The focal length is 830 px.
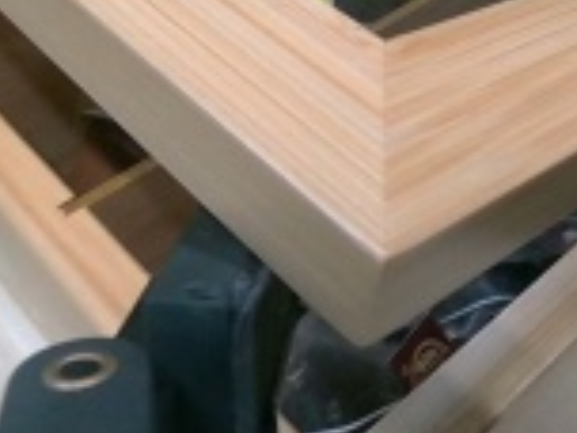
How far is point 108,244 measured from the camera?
148 millimetres

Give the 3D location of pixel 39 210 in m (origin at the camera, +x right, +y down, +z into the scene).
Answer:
(-0.044, -0.001, 0.154)

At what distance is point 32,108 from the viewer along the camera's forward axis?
0.212 meters

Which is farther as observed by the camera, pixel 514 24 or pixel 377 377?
pixel 377 377

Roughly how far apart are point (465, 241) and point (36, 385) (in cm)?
3.8

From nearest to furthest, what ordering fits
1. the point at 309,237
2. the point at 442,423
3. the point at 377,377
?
the point at 309,237 < the point at 442,423 < the point at 377,377

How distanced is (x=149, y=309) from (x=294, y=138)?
0.020 meters

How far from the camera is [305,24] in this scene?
0.297 feet

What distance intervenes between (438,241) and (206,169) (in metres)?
0.025

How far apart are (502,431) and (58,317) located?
9.4 cm

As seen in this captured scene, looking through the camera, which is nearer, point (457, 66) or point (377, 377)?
point (457, 66)

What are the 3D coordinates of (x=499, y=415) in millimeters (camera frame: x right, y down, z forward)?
(32, 30, 122)

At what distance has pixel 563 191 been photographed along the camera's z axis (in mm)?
84

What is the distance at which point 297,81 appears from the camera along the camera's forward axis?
83 millimetres

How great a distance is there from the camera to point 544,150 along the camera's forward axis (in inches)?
3.13

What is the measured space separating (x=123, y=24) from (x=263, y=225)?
0.027 metres

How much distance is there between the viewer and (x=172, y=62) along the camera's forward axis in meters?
0.084

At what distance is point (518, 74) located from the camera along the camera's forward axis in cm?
8.8

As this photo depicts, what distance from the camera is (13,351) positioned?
0.224 meters

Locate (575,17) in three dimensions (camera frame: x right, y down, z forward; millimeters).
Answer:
(37, -25, 101)

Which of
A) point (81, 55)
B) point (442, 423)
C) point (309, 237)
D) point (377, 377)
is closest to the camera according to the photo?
point (309, 237)
